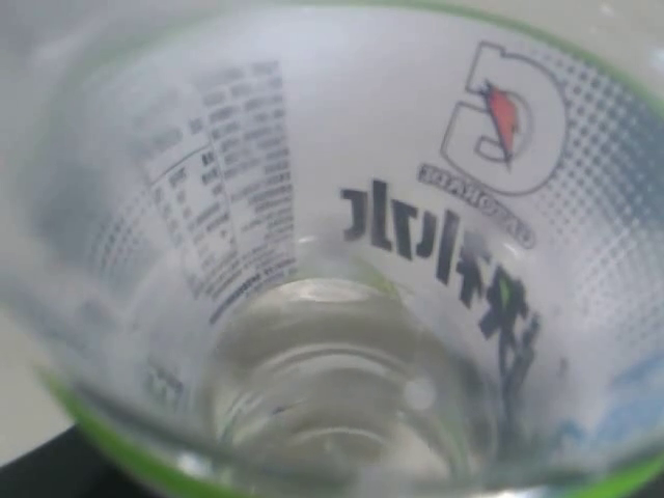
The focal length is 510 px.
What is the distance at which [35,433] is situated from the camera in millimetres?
166
